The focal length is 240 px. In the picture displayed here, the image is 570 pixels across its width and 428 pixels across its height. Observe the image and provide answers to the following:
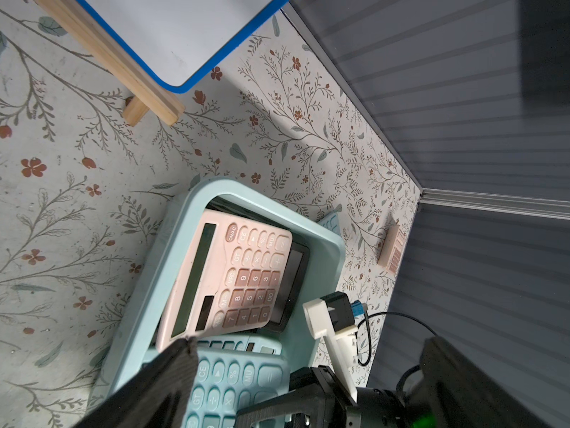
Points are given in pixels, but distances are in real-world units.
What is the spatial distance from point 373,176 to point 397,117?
13.7cm

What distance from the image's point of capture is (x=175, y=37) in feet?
0.60

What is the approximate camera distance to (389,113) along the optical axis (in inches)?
21.13

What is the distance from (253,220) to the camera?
275 mm

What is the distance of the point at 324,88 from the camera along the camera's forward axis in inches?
17.35

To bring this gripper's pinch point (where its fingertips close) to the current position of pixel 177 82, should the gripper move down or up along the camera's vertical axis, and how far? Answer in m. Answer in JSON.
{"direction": "up", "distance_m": 0.154}

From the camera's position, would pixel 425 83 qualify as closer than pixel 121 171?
No

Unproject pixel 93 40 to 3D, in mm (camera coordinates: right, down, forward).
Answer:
(-138, -119, 188)

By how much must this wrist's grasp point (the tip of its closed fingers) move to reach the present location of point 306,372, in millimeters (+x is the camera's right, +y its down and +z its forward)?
(15, 108, 160)

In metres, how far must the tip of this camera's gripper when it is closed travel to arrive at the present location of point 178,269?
0.13

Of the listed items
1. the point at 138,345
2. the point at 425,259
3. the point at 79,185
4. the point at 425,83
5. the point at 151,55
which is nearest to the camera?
the point at 138,345

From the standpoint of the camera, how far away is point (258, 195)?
0.726ft

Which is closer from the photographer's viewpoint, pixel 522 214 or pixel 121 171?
pixel 121 171

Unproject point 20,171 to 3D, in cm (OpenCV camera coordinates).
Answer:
(-23.4, -3.6, 23.6)

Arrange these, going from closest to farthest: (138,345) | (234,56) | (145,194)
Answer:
(138,345) < (145,194) < (234,56)

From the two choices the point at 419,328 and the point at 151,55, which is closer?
the point at 151,55

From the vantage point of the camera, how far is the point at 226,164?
351 mm

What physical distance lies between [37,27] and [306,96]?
0.32m

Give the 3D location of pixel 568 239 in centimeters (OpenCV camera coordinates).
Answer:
(71.8, 5.9, 54.3)

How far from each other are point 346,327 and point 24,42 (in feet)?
1.22

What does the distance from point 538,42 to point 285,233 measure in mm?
408

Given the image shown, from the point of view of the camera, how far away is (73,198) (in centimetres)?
25.9

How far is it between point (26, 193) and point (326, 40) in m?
0.46

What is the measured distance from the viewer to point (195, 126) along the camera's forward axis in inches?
12.53

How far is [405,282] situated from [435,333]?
0.534 ft

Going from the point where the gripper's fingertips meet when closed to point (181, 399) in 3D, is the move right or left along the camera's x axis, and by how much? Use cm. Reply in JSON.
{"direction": "left", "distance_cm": 4.5}

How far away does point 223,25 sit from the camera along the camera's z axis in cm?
16.7
